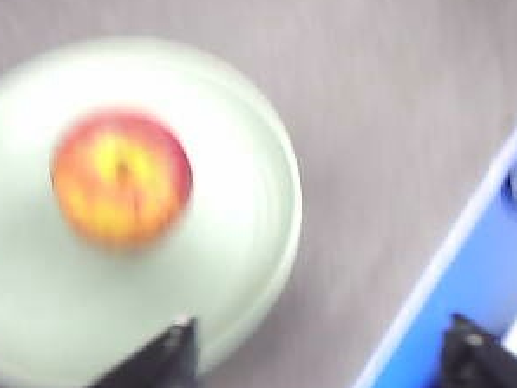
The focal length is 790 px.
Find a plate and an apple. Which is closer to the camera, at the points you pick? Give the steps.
Plate: at (16, 288), depth ≈ 42.3 cm
Apple: at (120, 177), depth ≈ 38.3 cm
Depths: 38.3 < 42.3
Answer: apple
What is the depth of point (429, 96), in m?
0.47
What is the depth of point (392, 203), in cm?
44.3
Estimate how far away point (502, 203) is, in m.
0.44
